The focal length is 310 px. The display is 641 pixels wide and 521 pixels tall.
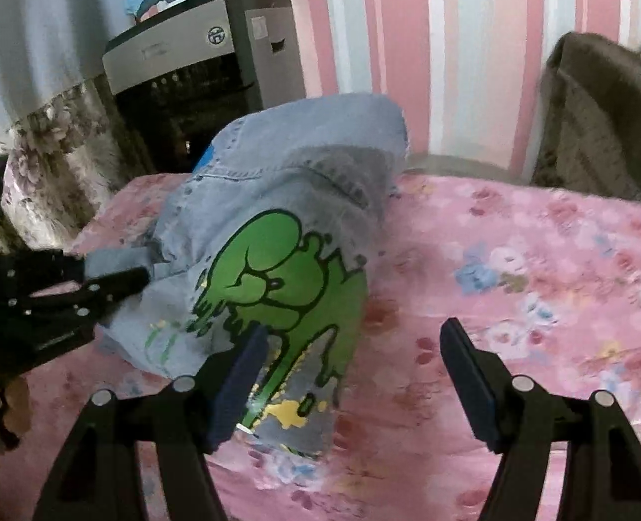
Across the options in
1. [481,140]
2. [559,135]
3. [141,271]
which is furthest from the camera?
[481,140]

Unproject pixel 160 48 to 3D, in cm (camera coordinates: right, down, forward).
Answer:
(-30.6, -37.5, 40.5)

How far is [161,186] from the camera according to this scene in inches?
18.28

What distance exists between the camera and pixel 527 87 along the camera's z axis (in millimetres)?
539

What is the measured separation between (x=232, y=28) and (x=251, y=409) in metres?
0.51

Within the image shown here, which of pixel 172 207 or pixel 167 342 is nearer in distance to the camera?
pixel 167 342

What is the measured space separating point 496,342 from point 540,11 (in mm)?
748

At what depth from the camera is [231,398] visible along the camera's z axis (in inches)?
3.19

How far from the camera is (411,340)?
0.21 meters

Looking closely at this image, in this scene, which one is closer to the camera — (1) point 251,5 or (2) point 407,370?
(2) point 407,370

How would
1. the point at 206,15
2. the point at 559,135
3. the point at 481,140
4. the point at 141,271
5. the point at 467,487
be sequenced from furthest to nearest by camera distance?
1. the point at 481,140
2. the point at 559,135
3. the point at 206,15
4. the point at 141,271
5. the point at 467,487

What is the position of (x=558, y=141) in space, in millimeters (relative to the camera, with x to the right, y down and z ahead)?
(577, -285, 542)

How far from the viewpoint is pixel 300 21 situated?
58.9 cm

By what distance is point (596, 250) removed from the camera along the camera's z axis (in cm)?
22.1

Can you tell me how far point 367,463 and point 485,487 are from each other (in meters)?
0.08

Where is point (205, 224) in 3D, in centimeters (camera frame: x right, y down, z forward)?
(-8.4, -2.5, 21.1)

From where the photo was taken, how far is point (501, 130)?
0.65m

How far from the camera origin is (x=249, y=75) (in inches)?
18.04

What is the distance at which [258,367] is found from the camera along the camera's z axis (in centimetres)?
10.4

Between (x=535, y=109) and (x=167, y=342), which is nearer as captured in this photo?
(x=167, y=342)

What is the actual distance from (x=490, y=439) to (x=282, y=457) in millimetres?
151

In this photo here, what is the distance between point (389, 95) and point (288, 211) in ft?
2.19

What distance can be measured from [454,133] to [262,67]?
1.699ft
